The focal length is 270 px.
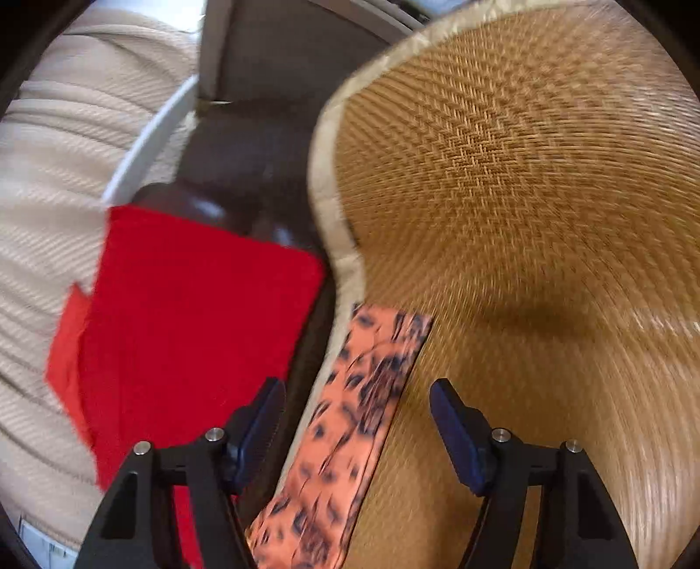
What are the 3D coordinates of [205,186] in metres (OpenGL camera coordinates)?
(-0.279, 0.229, -0.420)

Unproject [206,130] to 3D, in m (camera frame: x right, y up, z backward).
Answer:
(-0.366, 0.443, -0.498)

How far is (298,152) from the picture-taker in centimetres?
40.0

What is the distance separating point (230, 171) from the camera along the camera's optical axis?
0.42 meters

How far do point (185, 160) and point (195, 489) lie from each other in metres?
0.68

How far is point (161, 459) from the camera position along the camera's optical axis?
6.1cm

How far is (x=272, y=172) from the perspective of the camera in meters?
0.41

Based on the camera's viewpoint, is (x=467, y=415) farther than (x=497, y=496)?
Yes

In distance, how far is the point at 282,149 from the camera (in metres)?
0.41

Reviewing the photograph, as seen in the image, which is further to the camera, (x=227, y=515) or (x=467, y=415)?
(x=467, y=415)

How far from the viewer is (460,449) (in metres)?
0.08

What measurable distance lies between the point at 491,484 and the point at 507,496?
1.2 centimetres

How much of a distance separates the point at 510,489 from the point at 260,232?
0.43 metres

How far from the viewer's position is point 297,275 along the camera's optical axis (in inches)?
15.14

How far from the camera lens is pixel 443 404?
0.320ft

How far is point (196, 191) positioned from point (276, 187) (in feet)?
0.55
